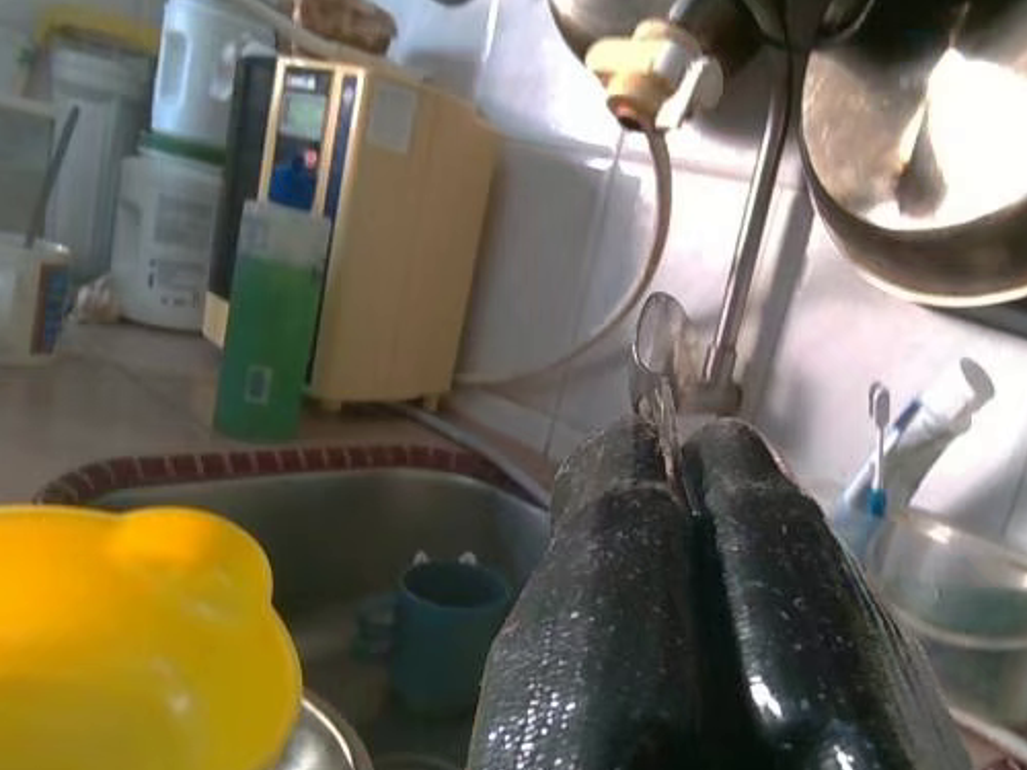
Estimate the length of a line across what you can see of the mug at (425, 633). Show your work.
Actual span ≈ 10.7 cm
Opposite edges: (401, 699), (452, 560)
Span in the image = √((452 - 401)² + (699 - 560)²) = 148 px
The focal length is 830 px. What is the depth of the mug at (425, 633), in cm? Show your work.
Depth = focal length · actual span / span in the image = 830 · 10.7 / 148 = 60.0 cm
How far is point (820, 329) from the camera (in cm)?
61.3
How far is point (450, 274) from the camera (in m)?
0.773
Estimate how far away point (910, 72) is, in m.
0.497
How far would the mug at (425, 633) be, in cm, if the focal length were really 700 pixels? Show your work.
Depth = focal length · actual span / span in the image = 700 · 10.7 / 148 = 50.6 cm
